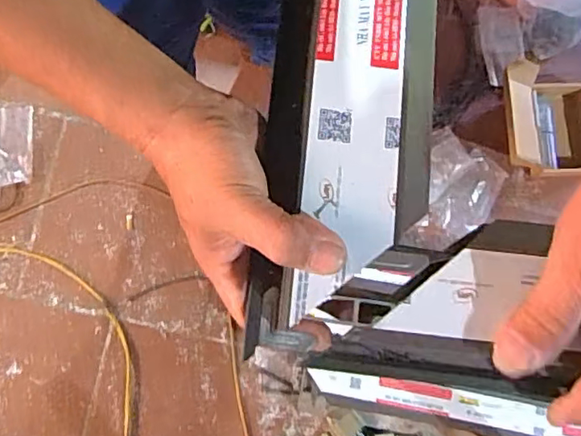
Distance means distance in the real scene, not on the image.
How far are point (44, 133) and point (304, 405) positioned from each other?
79.1cm

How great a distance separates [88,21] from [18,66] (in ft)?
0.151

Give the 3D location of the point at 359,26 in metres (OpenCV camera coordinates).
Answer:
(0.038, -0.109, 0.323)

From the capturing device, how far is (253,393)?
3.728 ft

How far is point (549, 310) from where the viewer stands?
0.909ft

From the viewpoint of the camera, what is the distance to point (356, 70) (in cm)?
31.7

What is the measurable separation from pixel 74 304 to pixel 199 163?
943 millimetres

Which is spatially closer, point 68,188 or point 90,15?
point 90,15

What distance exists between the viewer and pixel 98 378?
43.37 inches

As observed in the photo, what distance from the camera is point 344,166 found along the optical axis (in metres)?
0.305

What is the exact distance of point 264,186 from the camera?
0.295m

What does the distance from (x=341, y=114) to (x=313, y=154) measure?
1.10 inches

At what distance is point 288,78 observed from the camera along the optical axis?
358 millimetres

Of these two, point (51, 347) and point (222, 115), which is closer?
point (222, 115)

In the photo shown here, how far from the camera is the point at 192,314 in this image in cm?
115.0

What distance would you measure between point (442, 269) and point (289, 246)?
0.082 meters

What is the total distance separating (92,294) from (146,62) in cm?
92.2

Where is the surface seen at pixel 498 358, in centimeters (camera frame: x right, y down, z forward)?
(9.9, 6.8, 28.7)

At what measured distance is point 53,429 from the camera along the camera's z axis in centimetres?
107.9

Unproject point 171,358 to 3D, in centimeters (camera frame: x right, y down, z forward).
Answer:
(-24.7, 28.6, 112.9)

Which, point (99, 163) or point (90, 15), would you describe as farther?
point (99, 163)
